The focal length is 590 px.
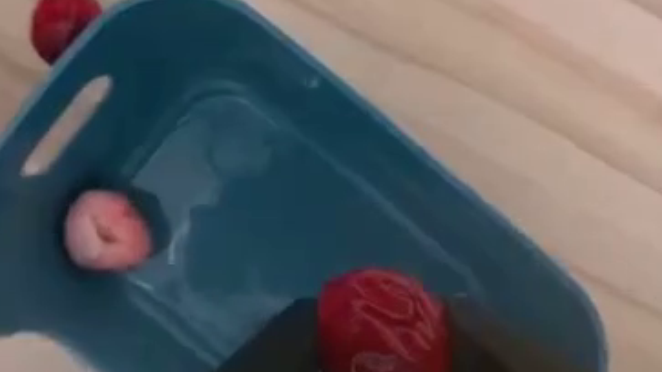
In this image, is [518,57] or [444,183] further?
[518,57]

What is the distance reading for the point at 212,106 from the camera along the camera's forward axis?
0.644 ft

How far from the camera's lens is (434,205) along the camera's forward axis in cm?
18.2

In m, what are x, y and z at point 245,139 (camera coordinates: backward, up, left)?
(-0.197, 0.015, 0.028)

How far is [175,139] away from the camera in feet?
0.644

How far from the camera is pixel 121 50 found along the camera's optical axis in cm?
15.2

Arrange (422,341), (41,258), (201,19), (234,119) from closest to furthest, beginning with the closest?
(422,341) < (201,19) < (41,258) < (234,119)

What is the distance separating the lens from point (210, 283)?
197 millimetres

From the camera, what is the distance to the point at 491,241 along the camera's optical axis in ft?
0.564

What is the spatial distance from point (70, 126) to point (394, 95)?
0.101 meters

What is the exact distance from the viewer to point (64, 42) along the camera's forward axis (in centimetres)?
18.1

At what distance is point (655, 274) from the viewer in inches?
8.00

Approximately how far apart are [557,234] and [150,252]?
138 mm

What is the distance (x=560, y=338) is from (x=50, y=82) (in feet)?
0.489

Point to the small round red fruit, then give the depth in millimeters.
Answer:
(382, 321), 93 millimeters

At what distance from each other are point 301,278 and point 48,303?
0.254ft

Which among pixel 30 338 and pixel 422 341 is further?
pixel 30 338

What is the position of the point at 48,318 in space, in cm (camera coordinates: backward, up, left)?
(-16.5, -3.7, 8.0)

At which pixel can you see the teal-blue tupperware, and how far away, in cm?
[283,212], 19.7 cm
